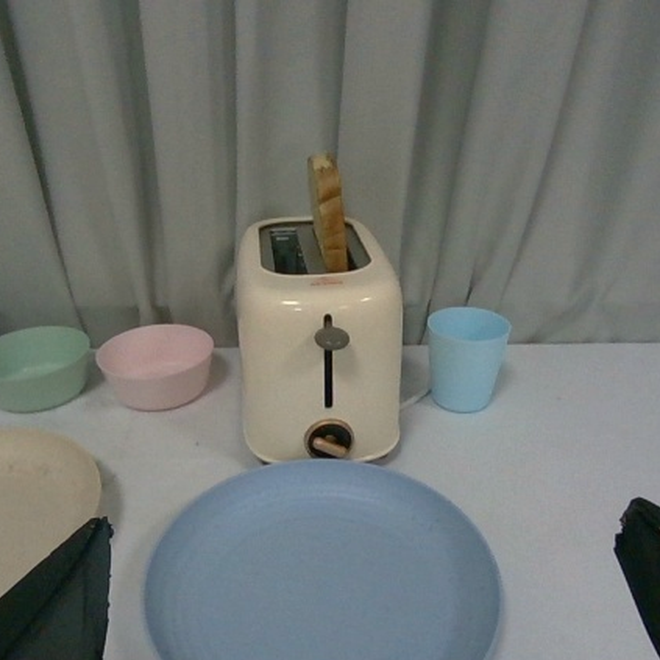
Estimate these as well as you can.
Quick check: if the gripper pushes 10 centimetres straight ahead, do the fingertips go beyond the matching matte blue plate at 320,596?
No
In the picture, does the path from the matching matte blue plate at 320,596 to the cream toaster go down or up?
Up
